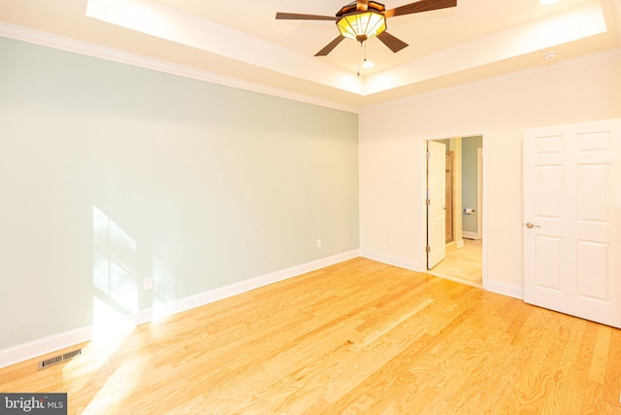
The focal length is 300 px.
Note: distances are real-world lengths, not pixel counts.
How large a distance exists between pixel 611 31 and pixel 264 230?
13.3 feet

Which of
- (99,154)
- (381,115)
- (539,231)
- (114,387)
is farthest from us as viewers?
(381,115)

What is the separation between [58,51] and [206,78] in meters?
1.32

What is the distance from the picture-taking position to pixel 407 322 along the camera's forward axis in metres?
3.08

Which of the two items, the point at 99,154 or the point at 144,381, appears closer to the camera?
the point at 144,381

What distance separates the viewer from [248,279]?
3.97 m

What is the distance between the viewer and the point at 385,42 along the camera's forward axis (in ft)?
7.97

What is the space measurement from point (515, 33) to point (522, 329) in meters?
2.97

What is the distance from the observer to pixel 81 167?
276cm

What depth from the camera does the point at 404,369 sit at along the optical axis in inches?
92.3

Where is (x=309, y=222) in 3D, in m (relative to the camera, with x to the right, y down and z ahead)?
(-0.02, 0.23, 4.68)

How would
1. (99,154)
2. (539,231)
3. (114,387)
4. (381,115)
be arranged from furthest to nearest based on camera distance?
1. (381,115)
2. (539,231)
3. (99,154)
4. (114,387)

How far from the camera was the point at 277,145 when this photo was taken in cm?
420

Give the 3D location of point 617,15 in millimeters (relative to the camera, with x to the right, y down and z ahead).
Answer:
(2376, -1487, 2299)

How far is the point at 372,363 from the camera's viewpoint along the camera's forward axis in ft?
7.98

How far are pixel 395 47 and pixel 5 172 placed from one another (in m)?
3.38

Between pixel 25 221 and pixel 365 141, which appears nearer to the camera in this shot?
pixel 25 221

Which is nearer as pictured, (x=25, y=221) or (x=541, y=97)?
(x=25, y=221)

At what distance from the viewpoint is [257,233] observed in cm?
405

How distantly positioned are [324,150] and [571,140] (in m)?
3.05

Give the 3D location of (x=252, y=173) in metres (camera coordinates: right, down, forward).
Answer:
(-0.77, -0.45, 3.95)

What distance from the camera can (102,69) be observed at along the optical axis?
2824mm

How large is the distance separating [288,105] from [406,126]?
1864 mm
